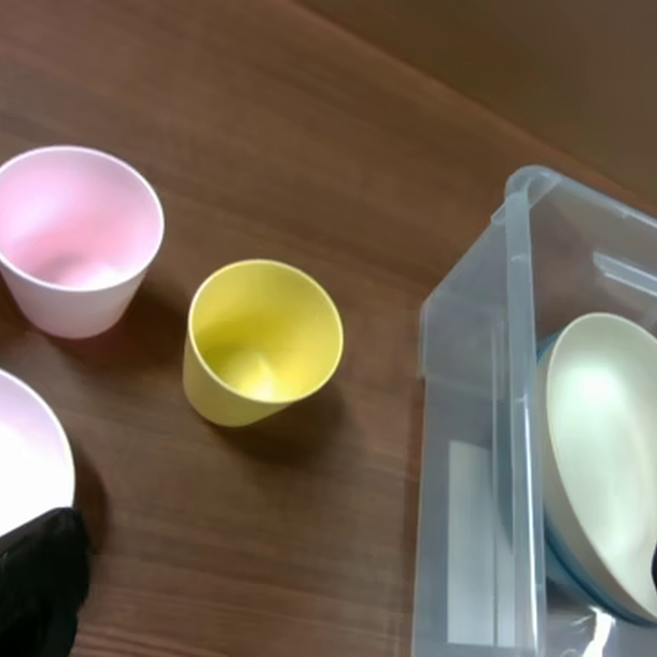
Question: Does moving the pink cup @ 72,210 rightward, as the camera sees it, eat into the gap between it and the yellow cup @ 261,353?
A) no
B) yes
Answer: B

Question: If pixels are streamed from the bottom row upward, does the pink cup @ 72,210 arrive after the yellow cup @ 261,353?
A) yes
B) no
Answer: A

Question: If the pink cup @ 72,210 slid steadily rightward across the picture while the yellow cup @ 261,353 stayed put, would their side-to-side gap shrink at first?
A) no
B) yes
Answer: B

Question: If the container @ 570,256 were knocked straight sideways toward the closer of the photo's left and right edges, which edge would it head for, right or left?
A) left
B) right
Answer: B

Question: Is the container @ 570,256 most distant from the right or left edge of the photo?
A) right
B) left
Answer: B

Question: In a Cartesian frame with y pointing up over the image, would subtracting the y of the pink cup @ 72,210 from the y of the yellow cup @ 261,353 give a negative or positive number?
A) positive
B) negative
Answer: B

